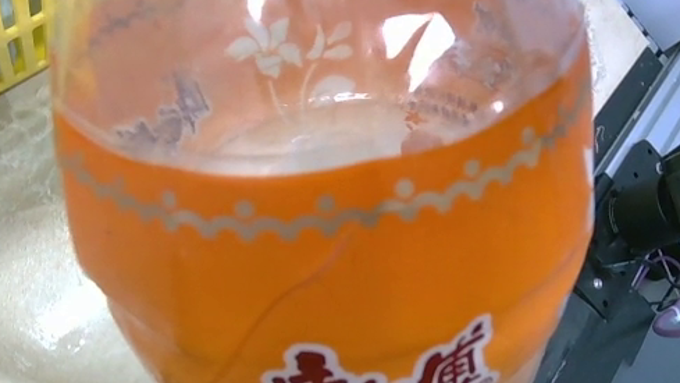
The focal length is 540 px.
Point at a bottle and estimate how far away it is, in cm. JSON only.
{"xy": [326, 137], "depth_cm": 4.8}
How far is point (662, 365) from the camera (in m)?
0.50
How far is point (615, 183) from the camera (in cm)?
52.3
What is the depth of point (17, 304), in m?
0.29
